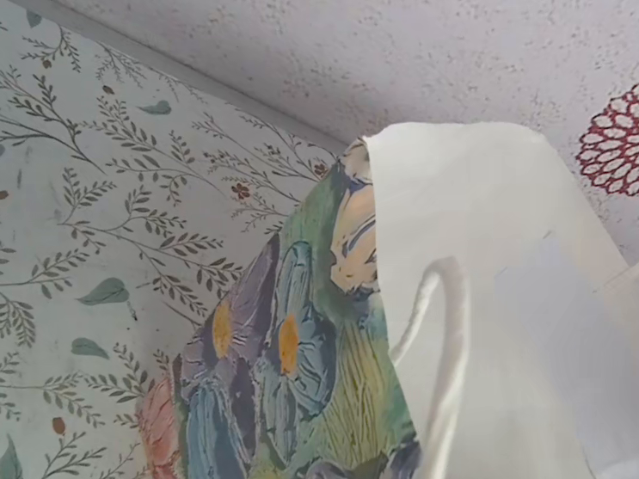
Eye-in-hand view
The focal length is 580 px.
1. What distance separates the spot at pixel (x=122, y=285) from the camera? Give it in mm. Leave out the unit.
419
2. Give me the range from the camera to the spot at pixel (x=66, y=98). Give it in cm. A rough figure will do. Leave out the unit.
47
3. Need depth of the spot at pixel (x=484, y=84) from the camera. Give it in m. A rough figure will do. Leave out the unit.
0.56
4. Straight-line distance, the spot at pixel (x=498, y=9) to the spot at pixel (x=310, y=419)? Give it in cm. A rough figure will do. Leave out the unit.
42
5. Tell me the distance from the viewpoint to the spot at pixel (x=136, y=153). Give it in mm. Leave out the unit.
476
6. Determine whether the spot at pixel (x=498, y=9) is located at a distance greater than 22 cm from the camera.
Yep.
